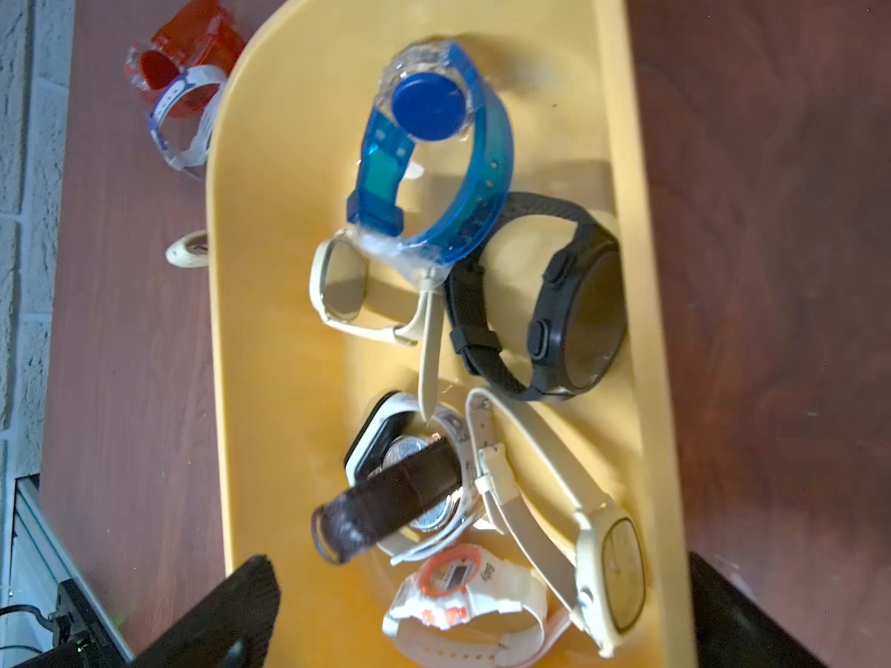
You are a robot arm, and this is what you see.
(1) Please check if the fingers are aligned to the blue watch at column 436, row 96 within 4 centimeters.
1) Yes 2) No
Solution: 2
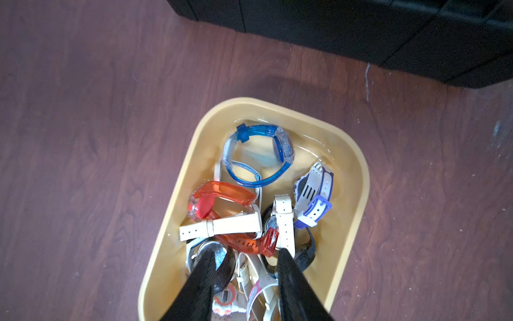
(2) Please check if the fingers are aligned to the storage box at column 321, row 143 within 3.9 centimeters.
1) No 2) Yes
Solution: 1
